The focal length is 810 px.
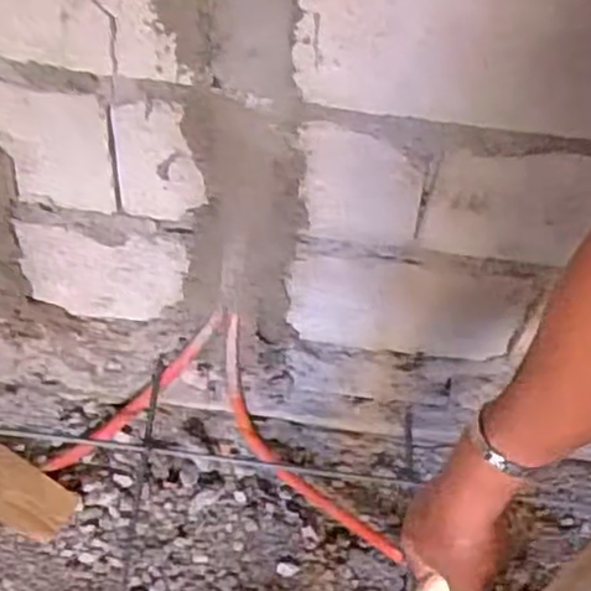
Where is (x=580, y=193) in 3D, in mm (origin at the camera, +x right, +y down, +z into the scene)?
(364, -129, 1036)

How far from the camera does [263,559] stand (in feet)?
3.91

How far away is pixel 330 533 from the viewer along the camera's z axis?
4.001 ft

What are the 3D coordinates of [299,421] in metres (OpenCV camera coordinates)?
(0.006, 0.206, 1.302)

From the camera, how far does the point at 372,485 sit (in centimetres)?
127.5

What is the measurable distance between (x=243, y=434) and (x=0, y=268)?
17.84 inches

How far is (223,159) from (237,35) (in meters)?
0.17

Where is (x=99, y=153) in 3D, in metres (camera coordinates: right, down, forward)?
(-0.253, -0.183, 1.060)

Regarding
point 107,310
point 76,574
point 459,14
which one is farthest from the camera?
point 107,310

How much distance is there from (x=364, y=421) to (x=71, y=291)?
511 mm

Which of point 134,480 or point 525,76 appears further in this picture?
point 134,480

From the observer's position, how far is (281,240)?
3.782ft

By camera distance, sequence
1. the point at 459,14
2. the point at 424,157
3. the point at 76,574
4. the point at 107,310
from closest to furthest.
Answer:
the point at 459,14
the point at 424,157
the point at 76,574
the point at 107,310

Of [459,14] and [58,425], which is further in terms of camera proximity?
[58,425]

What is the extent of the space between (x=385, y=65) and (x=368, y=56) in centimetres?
2.3

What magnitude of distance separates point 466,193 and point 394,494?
50.0cm

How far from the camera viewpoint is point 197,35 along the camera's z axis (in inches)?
36.07

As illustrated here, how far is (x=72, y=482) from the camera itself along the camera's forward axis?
122.2 cm

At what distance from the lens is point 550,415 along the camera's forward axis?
1.323 ft

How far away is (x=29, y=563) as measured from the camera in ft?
3.79

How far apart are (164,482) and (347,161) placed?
1.881 ft

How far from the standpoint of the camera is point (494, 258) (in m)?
1.14

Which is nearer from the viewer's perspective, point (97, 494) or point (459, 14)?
point (459, 14)
